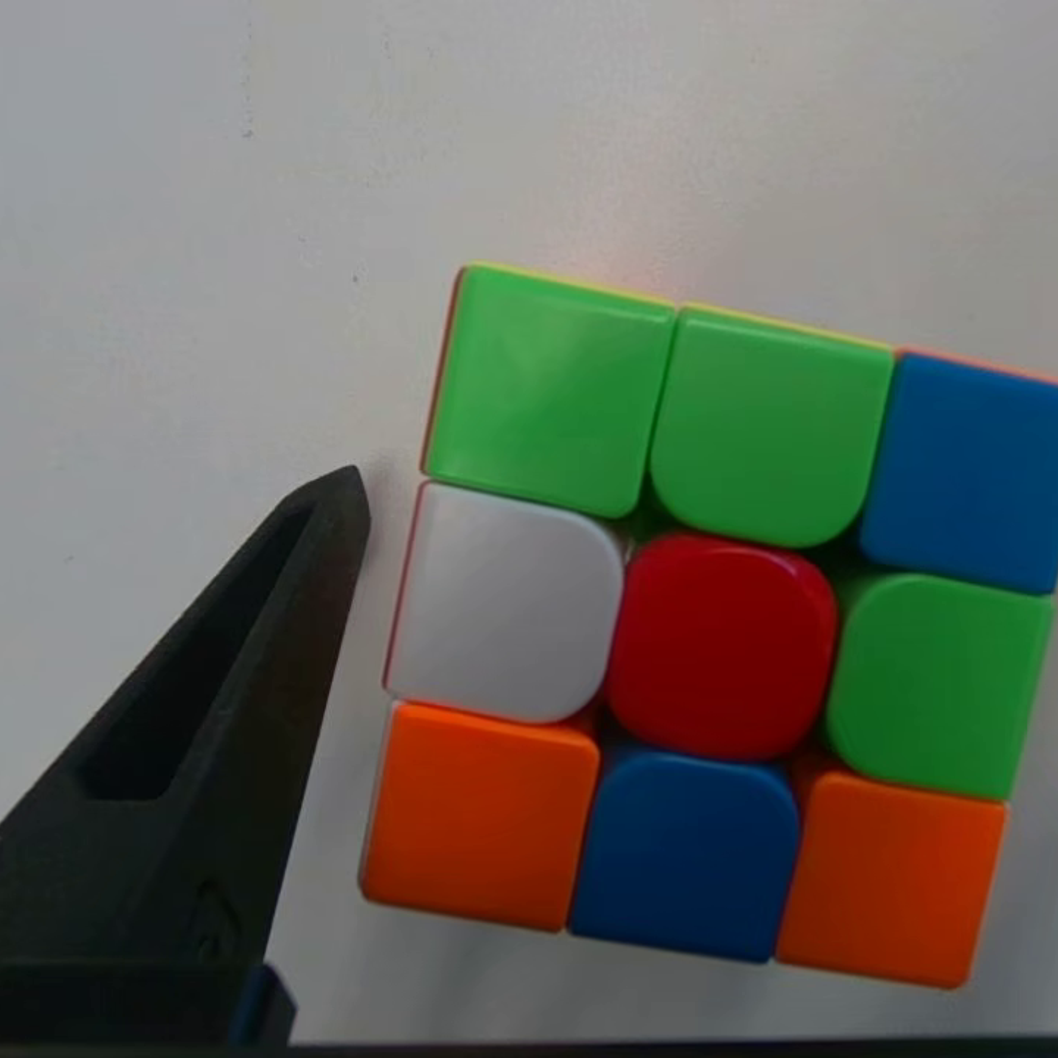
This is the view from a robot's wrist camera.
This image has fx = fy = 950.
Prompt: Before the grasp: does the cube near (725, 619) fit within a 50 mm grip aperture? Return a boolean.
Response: true

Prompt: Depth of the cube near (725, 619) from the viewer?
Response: 0.081 m

